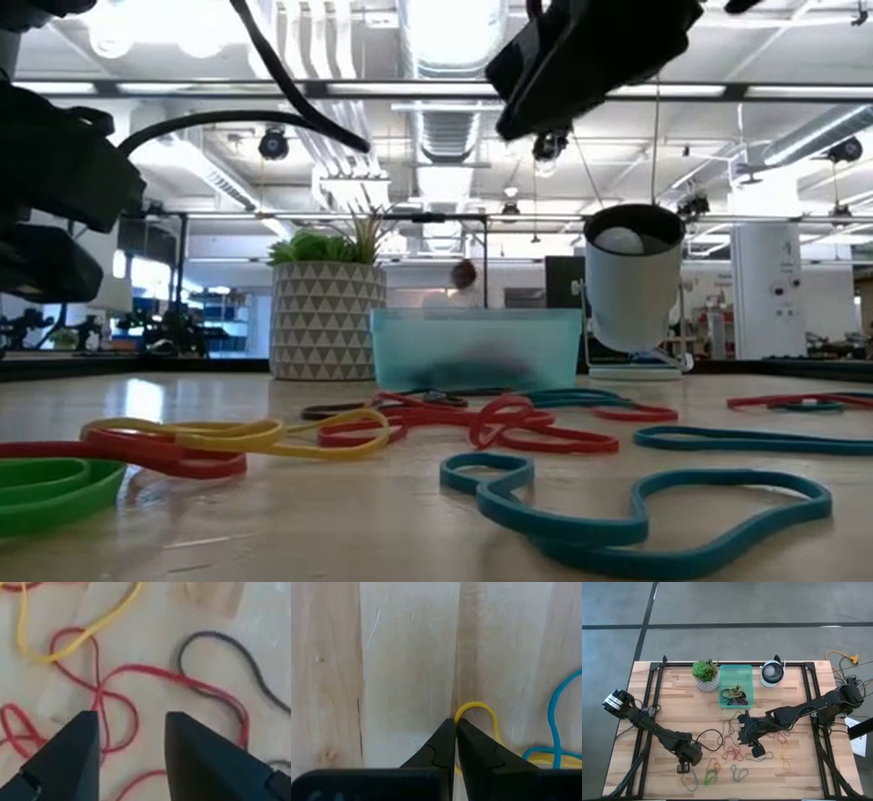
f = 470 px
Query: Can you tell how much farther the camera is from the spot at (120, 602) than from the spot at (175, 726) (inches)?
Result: Approx. 6.9 inches
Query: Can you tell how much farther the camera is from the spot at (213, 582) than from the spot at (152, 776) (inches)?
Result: Approx. 1.5 inches
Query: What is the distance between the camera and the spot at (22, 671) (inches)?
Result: Approx. 10.0 inches
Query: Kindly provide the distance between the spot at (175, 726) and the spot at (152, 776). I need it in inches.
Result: Approx. 6.0 inches
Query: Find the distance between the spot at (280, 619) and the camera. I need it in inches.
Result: Approx. 11.2 inches
